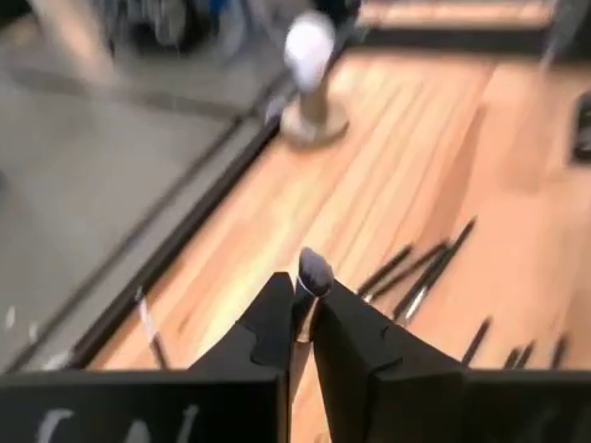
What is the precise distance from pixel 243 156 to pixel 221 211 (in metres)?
0.09

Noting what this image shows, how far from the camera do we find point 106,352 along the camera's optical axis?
40.3 centimetres

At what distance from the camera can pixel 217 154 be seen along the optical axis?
80.69 inches

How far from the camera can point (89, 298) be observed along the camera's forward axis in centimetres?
156.8

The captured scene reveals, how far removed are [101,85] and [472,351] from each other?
3184 mm

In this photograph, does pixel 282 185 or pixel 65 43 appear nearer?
pixel 282 185

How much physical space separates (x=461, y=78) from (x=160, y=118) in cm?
213.1

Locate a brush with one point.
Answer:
[310, 273]

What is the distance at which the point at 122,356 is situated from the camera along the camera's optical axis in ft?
1.30

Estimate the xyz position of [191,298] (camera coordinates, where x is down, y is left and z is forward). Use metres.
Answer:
(0.084, 0.114, 0.430)

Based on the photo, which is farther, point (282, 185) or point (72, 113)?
point (72, 113)

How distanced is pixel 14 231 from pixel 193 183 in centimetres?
97.5

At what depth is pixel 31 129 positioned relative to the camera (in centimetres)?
262.2

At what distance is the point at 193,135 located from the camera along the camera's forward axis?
86.68 inches

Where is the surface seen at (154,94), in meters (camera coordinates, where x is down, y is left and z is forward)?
(-0.853, 0.944, 2.610)

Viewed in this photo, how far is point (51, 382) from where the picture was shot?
0.03 metres

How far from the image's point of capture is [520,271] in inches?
15.10

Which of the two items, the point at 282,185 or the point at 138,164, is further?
the point at 138,164
